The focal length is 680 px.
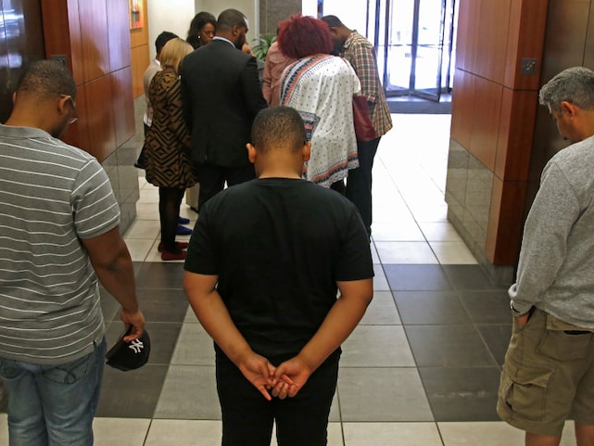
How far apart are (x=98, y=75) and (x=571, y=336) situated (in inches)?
148

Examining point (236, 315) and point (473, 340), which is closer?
point (236, 315)

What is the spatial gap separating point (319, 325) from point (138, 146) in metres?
6.69

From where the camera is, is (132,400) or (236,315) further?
(132,400)

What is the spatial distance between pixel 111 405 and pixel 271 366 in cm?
162

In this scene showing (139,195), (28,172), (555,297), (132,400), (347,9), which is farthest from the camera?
(347,9)

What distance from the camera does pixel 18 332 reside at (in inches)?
79.8

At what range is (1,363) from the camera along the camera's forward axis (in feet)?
6.93

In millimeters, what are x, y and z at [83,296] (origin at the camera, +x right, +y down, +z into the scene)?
(-653, 224, 2097)

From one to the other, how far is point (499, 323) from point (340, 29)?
2258mm

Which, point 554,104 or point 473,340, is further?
point 473,340

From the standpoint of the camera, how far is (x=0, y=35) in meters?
3.66

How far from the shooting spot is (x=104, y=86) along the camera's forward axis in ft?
16.4

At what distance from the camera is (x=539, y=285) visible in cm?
218

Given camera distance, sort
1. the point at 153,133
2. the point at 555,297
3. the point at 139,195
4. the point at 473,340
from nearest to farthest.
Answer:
the point at 555,297 < the point at 473,340 < the point at 153,133 < the point at 139,195

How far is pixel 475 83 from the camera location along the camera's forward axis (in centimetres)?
516

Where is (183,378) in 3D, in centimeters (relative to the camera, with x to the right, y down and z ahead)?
(-57, 79, 347)

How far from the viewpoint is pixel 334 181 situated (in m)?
4.21

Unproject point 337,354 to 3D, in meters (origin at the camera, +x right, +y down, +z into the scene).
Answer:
(0.12, 0.39, 2.00)

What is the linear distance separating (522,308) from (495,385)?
1289 mm

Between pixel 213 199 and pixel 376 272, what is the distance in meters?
3.19

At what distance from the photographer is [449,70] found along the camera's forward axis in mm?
13358

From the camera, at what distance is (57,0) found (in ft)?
13.7
